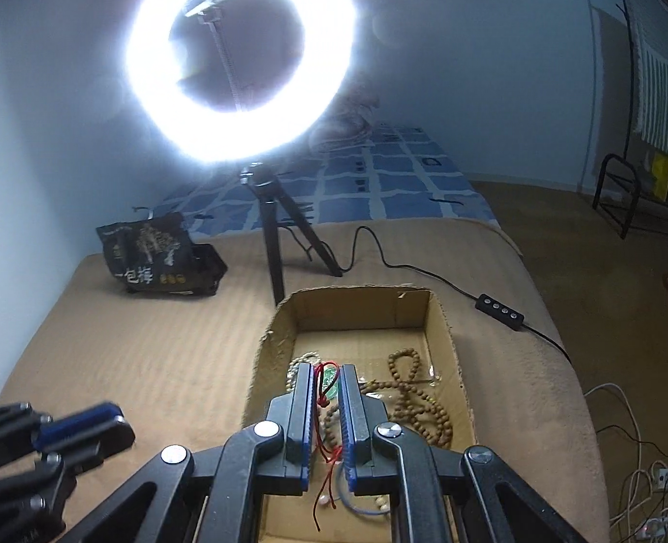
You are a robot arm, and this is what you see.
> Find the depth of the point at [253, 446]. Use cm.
6.7 centimetres or so.
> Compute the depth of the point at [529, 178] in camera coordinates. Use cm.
Approximately 147.8 centimetres.
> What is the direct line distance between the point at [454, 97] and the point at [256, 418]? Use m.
About 1.646 metres.
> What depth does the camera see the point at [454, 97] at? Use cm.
That's 128.4 centimetres.
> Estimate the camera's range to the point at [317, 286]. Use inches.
About 17.2 inches from the camera.
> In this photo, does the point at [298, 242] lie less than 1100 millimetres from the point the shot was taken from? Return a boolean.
true
